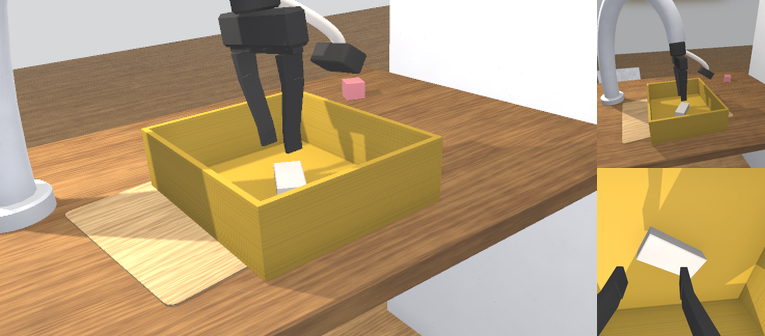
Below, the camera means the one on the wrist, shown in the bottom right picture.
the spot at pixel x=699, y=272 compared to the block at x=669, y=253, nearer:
the block at x=669, y=253
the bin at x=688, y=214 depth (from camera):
4.8 in
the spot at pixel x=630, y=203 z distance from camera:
4.2 in
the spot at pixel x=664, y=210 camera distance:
4.6 in
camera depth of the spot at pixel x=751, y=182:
4.6 in
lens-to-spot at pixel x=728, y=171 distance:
4.3 in
